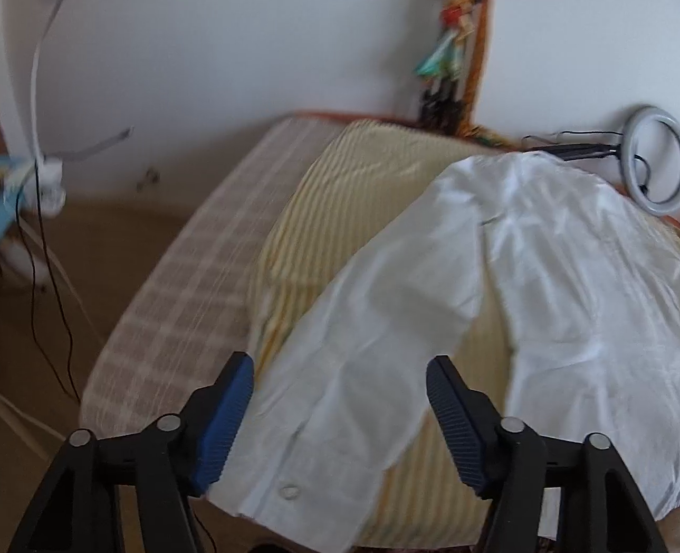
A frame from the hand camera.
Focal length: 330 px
[request] distance the surface at x=408, y=299 and the surface at x=451, y=413
[reply] ~15.5cm
[request] Give me the range from the camera to the surface at x=532, y=242.
[reply] ~30.9cm
[request] If I'm looking through this camera, how far away is the surface at x=451, y=413?
[reply] ~8.7cm
[request] At what distance from the camera does the surface at x=492, y=182 appear?
[reply] ~40.2cm
[request] Depth to the surface at x=552, y=298, please.
[reply] ~25.8cm
